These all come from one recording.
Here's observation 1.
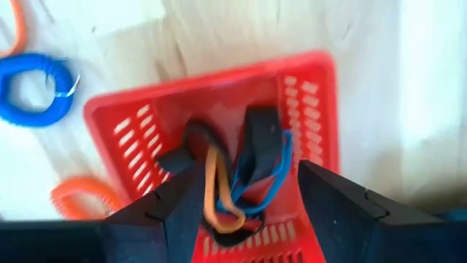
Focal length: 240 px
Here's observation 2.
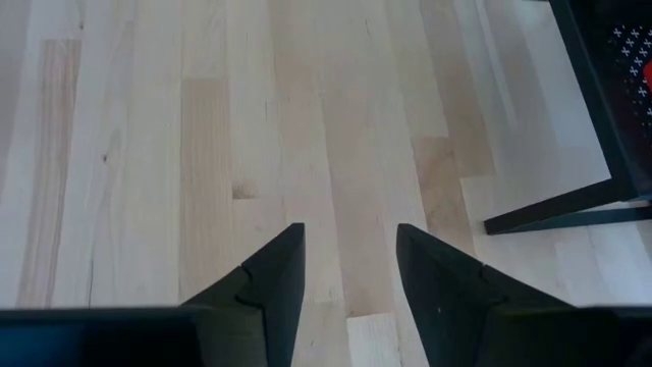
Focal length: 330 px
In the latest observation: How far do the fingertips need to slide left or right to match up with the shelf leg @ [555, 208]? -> right 169 mm
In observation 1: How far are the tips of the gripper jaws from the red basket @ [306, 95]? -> roughly 51 mm
